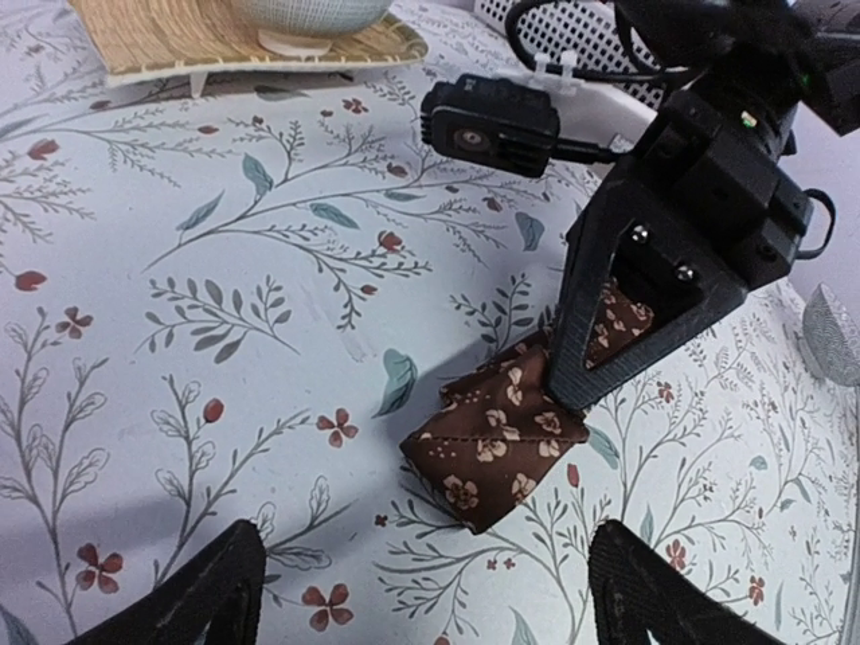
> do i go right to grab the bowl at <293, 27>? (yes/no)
no
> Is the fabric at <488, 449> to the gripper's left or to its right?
right
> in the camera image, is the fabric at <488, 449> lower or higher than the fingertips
In the camera image, the fabric at <488, 449> appears higher than the fingertips.
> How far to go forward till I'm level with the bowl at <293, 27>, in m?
Estimated 0.194 m.
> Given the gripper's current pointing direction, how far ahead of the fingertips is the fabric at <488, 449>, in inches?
1.5 in ahead.
